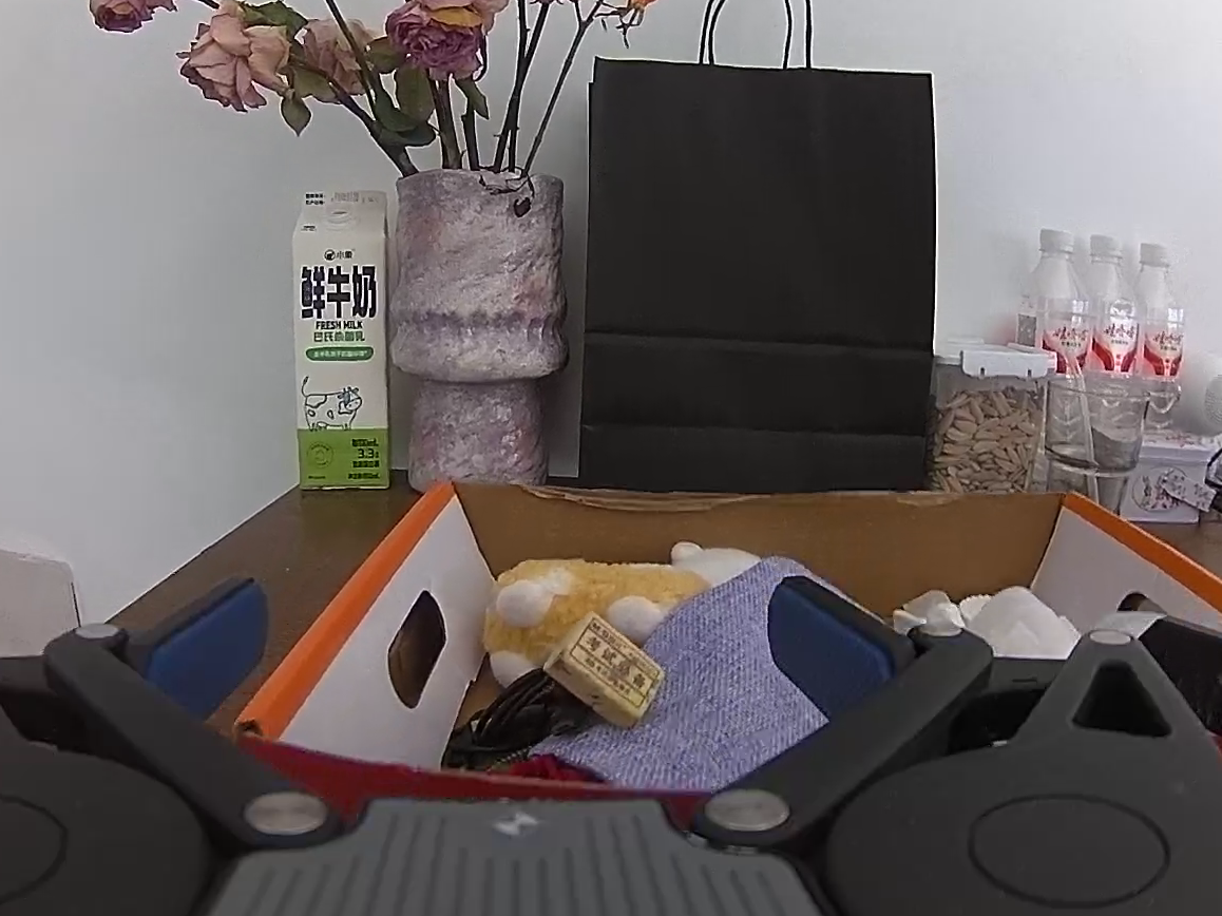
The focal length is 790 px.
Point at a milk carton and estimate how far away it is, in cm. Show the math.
Pixel: (341, 227)
Edge pixels: (339, 192), (342, 487)
Span in the image = √((342 - 339)² + (487 - 192)²) = 295 px
Real span ≈ 23.3 cm
Depth = focal length × real span / span in the image = 790 × 23.3 / 295 = 62.4 cm
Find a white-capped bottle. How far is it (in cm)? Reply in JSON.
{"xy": [1161, 313], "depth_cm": 54.2}
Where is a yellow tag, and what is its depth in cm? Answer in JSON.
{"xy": [598, 666], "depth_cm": 21.8}
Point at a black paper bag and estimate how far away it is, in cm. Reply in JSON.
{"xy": [763, 208], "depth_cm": 52.4}
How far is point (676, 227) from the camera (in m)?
0.535
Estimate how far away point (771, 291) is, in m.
0.528
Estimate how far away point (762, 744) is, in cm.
20.5
